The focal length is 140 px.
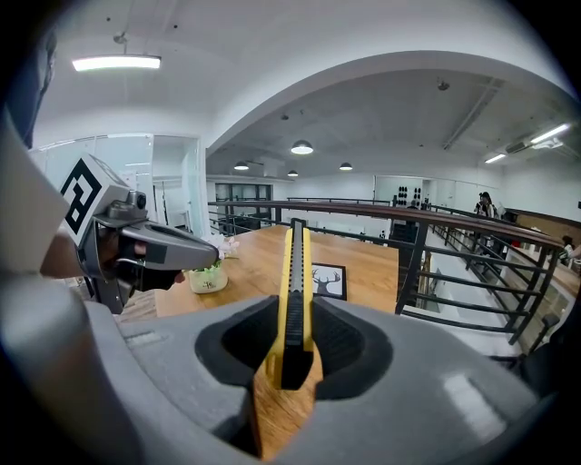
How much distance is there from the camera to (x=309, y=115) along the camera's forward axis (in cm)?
294.7

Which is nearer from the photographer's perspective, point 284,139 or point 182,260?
point 182,260

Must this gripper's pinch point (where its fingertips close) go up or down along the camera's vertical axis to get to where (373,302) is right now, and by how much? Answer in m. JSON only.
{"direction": "down", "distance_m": 0.163}

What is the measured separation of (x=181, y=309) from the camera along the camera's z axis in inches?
11.38

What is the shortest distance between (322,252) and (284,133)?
450.2 cm

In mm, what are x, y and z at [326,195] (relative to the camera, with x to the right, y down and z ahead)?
(1539, -1636, 6347)

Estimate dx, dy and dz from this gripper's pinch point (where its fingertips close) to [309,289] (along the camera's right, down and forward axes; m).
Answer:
(0.020, -0.001, 0.008)

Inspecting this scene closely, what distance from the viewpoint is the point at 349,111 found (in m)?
2.61

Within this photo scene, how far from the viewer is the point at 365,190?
5461 millimetres

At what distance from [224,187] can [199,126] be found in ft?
11.50

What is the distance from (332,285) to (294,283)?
360 millimetres

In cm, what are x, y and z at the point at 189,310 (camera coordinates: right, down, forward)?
(-29.2, 22.4, 29.4)

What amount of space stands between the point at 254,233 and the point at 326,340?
3.266 ft

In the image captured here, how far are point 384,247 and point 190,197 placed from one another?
4.00m

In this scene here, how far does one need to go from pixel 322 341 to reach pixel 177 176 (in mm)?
5075

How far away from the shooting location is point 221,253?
0.36 metres

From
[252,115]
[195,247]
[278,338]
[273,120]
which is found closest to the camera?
[278,338]

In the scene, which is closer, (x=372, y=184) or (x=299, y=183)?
(x=372, y=184)

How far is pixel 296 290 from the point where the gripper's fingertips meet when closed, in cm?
1.1

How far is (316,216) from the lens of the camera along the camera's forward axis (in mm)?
6696

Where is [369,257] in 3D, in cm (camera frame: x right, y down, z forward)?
(38.1, 13.9, 63.1)

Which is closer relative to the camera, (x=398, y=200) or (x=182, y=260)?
(x=182, y=260)

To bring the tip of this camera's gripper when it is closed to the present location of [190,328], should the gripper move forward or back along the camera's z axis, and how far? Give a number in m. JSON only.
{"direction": "back", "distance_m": 0.061}

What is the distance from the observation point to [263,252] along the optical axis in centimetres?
70.6

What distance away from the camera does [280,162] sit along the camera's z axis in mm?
5665

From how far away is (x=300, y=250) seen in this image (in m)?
0.14

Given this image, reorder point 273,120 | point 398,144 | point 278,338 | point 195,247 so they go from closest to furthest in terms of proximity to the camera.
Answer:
point 278,338, point 195,247, point 273,120, point 398,144
